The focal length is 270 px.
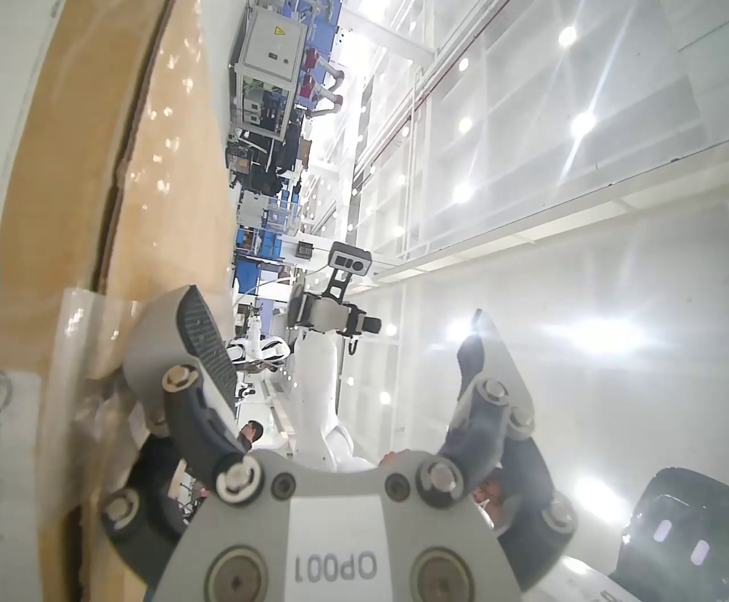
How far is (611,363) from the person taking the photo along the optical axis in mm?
4446

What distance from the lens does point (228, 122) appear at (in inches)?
163.45

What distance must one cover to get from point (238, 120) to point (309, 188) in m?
4.454

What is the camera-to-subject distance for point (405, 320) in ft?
26.016

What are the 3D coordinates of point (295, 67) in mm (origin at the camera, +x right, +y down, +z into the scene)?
(-728, -3250, 3741)

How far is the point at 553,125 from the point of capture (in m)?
5.126

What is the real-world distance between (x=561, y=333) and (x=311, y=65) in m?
6.494

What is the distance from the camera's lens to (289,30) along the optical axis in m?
3.705

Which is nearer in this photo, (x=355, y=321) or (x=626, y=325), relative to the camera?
(x=355, y=321)

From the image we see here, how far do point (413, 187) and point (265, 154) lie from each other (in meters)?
4.310

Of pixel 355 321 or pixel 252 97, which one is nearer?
pixel 355 321

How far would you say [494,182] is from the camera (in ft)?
20.061

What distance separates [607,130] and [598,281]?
2678 mm

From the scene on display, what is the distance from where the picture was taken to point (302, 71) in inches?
160.46

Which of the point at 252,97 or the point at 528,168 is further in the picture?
the point at 528,168

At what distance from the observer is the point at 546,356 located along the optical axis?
5305 mm

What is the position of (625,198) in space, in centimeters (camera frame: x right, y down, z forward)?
(454.3, -158.0, 411.2)

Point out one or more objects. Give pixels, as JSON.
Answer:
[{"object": "taped cardboard", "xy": [170, 143]}]
